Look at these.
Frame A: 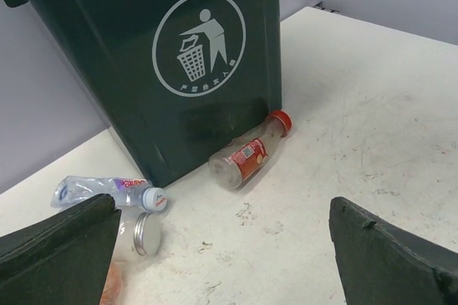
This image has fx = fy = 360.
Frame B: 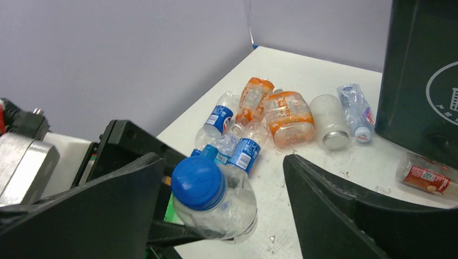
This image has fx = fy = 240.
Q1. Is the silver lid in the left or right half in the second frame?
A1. right

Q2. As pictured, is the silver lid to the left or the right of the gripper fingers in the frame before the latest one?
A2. left

